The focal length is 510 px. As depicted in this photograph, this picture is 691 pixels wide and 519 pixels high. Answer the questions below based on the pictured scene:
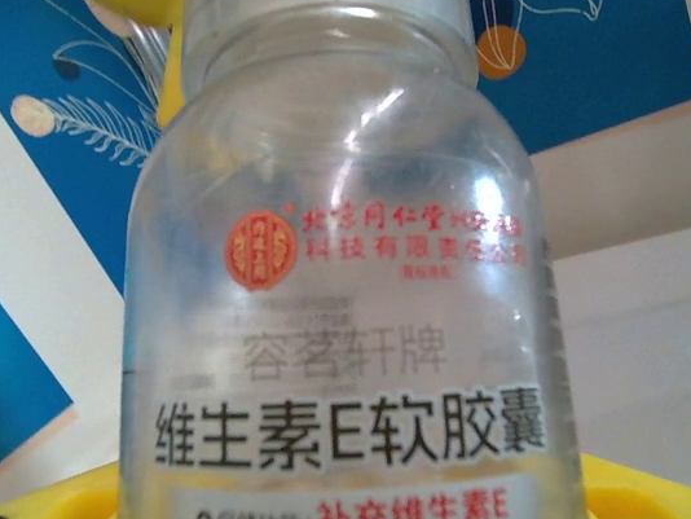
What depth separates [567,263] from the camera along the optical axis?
622 mm

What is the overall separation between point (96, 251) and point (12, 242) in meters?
0.10

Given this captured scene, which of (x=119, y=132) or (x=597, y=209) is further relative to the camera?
(x=119, y=132)

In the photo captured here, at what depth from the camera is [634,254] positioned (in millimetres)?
567

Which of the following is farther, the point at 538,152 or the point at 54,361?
the point at 538,152

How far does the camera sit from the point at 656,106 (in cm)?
57.5

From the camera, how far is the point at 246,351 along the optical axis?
0.164ft

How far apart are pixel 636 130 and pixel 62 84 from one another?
2.375 ft

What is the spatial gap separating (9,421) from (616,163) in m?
0.74

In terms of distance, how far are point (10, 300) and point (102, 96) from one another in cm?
32.0

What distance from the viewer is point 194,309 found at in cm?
5.3

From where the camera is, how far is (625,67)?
1.877 ft

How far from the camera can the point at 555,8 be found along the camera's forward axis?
577mm

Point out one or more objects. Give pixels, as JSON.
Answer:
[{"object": "clear bottle", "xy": [351, 350]}]

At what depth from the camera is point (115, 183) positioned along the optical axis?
703mm

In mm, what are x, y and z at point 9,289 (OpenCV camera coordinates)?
(-370, 33, 559)

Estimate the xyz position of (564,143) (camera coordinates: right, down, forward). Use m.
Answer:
(0.274, -0.145, 0.633)

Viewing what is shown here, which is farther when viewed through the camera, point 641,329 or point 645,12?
point 645,12
